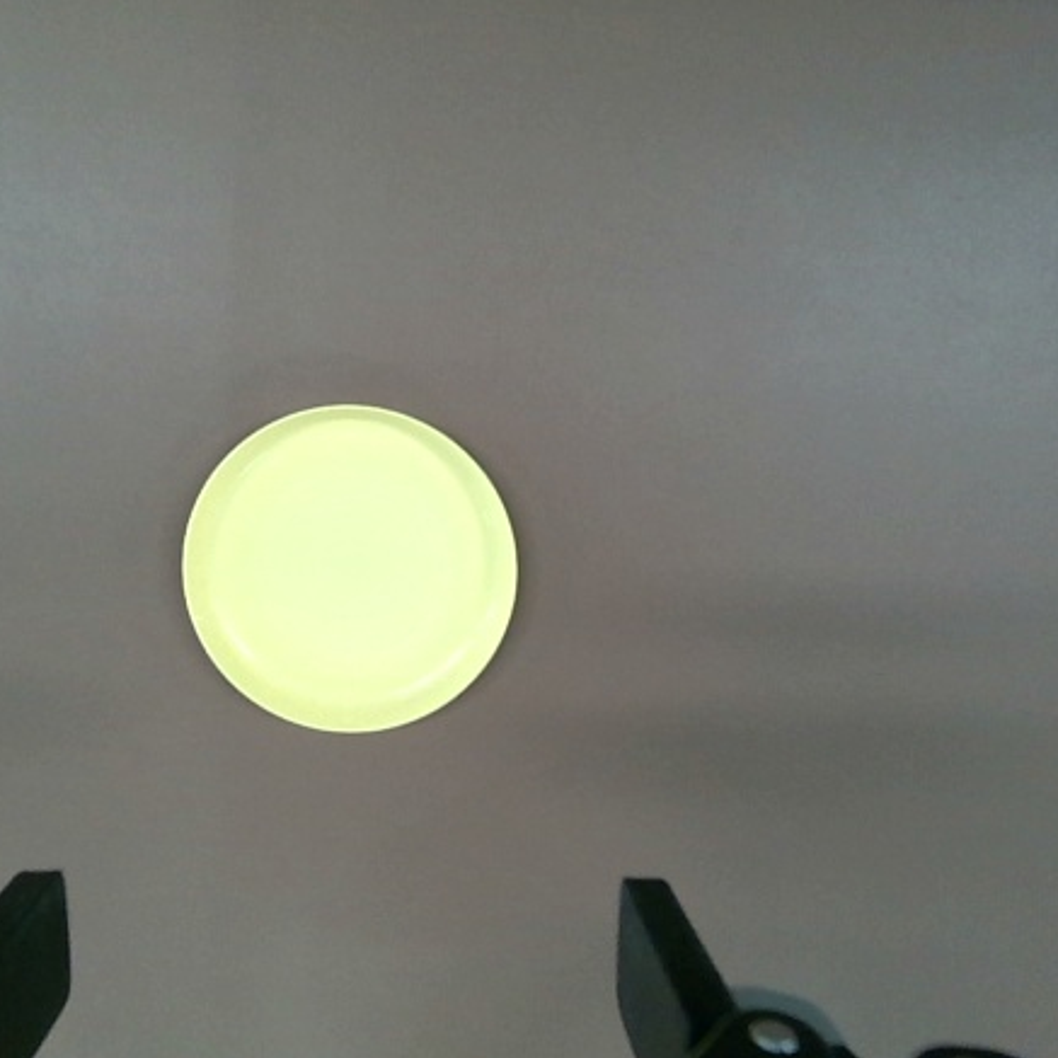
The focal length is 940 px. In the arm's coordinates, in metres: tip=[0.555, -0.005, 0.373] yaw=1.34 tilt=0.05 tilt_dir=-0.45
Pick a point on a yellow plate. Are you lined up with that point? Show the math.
Yellow plate: at (347, 543)
Where the gripper would land: (396, 559)
Gap right in the image ~ -0.028 m
Gap up in the image ~ 0.009 m
Image right, in the arm's axes = (cos(yaw), sin(yaw)) = (cos(1.34), sin(1.34)) = (0.229, 0.973)
Image up, in the arm's axes = (-sin(yaw), cos(yaw)) = (-0.973, 0.229)
Move = gap right * image right + gap up * image up = -0.028 * (0.229, 0.973) + 0.009 * (-0.973, 0.229) = (-0.015, -0.025) m
Target = tip + move = (0.555, -0.005) + (-0.015, -0.025) = (0.540, -0.030) m
Distance to move = sqrt((-0.015)**2 + (-0.025)**2) = 0.029 m
Lined up (within 0.02 m)? 0.029 >= 0.02, so no
